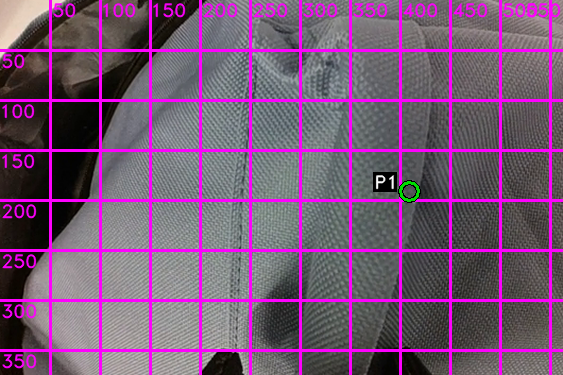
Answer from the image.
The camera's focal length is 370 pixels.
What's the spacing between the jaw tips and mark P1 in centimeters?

The gap is 5.4 centimetres.

